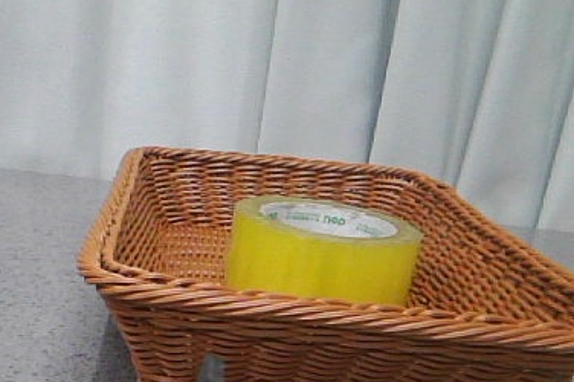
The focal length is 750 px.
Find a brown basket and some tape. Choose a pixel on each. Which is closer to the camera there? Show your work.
Brown basket: pixel (499, 326), depth: about 29.6 cm
Tape: pixel (303, 246), depth: about 40.0 cm
Depths: 29.6 < 40.0
Closer: brown basket
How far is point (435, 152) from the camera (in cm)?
76.8
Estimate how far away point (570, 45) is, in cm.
74.8
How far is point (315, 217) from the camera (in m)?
0.487
